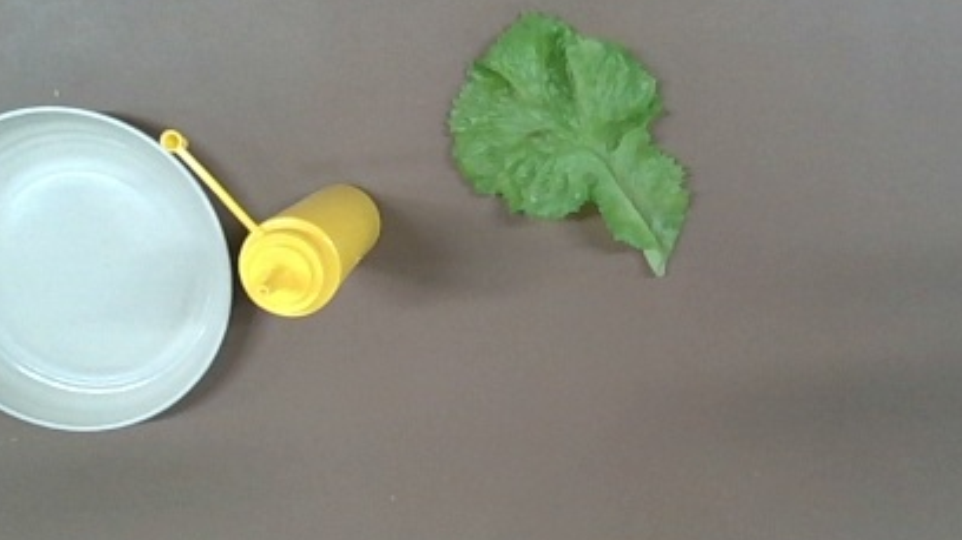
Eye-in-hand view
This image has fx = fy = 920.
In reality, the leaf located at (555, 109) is 14.2 centimetres wide.
